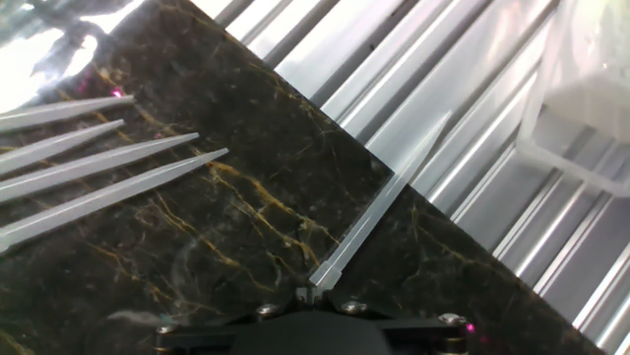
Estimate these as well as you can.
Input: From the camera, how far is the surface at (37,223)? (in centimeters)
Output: 25.6 cm
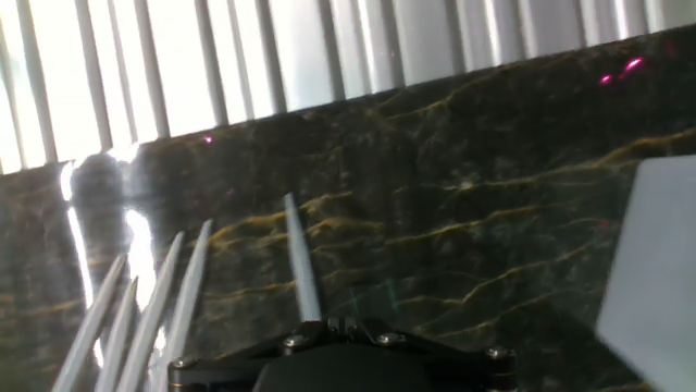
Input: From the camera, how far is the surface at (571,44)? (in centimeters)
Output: 31.1 cm
